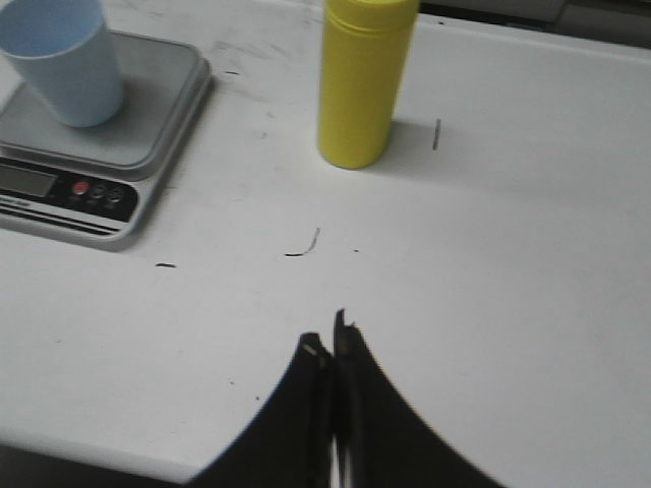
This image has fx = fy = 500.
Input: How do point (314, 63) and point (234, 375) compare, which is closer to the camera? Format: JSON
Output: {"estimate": "point (234, 375)"}
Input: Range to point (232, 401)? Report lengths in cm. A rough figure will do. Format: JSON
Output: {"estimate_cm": 34}
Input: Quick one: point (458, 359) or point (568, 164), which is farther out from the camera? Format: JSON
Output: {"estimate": "point (568, 164)"}
